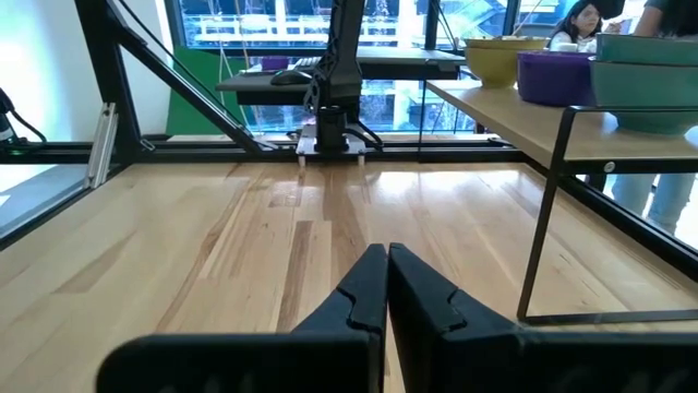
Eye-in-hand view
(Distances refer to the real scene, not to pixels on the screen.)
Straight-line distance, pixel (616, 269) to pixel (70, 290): 54cm.
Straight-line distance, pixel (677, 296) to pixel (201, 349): 44cm.
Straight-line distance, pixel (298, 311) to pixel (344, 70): 41cm.
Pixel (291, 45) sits 304cm from the camera.
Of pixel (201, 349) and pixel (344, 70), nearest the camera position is pixel (201, 349).
